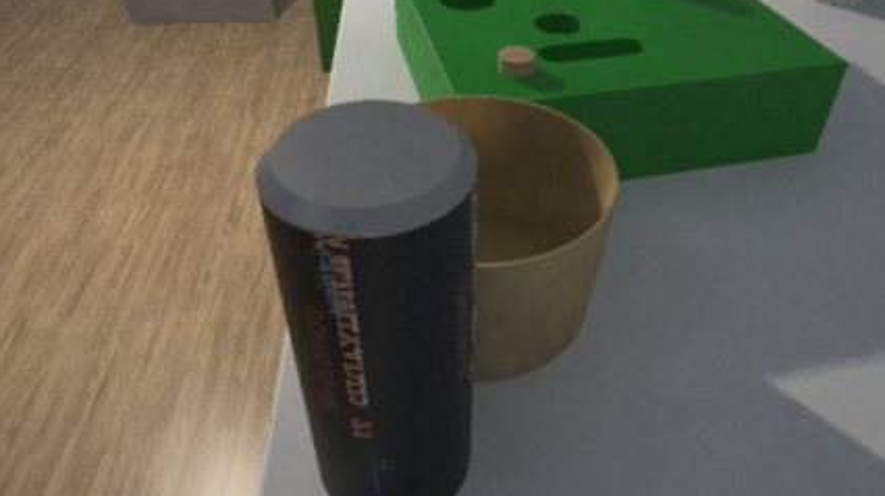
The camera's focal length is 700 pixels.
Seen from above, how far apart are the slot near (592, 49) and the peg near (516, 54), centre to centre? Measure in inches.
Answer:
2
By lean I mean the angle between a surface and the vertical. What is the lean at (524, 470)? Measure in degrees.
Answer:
90
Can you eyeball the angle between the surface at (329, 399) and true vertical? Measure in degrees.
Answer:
0
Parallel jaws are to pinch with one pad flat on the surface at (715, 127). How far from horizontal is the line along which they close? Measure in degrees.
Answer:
0
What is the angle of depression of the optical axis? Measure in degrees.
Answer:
43
